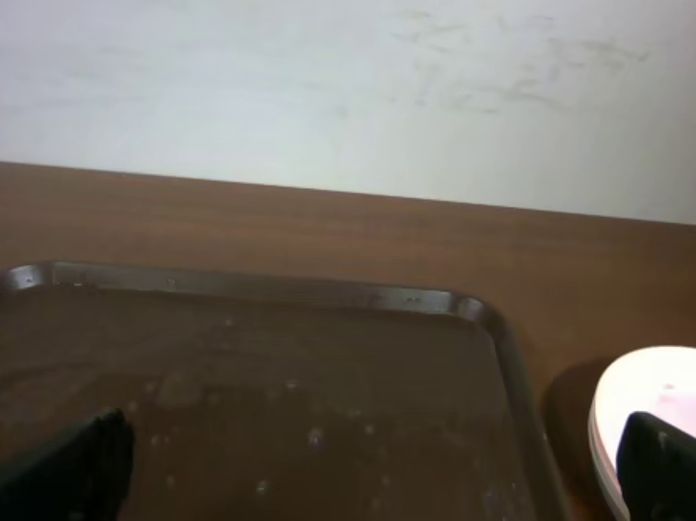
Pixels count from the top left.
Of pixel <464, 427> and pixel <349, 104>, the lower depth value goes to pixel <464, 427>.
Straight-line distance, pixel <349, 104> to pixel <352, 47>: sixty-one millimetres.
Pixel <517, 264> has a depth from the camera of four hundred ninety-two millimetres.
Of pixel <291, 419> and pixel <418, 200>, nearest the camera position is pixel <291, 419>.
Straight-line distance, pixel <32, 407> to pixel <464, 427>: two hundred sixty-two millimetres.
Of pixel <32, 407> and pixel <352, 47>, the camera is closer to pixel <32, 407>.
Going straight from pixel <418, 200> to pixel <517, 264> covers one hundred sixty-six millimetres.
